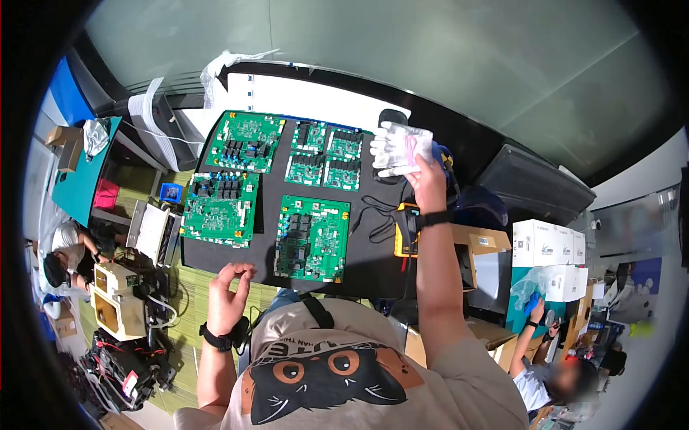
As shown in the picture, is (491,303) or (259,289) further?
(259,289)

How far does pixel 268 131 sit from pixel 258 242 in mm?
306

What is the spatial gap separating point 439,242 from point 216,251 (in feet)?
1.715

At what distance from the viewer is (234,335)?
31.1 centimetres

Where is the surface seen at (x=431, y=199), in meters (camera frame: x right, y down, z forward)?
(0.136, -0.036, 0.408)

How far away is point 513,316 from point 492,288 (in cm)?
25.8

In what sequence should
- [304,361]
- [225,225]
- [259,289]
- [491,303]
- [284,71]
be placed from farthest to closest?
1. [259,289]
2. [491,303]
3. [284,71]
4. [225,225]
5. [304,361]

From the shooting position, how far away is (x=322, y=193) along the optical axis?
0.560 metres

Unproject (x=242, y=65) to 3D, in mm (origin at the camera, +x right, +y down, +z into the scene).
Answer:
(-491, -638, 656)

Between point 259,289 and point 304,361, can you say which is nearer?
point 304,361

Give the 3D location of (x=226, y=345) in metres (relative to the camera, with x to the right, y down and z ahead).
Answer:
(-0.225, 0.215, 0.275)

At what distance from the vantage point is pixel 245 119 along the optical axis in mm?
529

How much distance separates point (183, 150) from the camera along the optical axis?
1036mm

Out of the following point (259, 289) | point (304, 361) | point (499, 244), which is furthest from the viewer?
point (259, 289)

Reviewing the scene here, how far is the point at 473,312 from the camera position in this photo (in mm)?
1026

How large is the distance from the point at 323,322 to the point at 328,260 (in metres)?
0.193

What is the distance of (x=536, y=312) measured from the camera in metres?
0.743

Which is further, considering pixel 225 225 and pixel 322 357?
pixel 225 225

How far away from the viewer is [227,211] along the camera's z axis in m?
0.462

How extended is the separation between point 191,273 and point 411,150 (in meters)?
1.537

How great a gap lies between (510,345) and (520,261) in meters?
0.366

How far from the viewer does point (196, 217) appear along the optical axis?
16.89 inches

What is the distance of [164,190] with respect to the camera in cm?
94.7
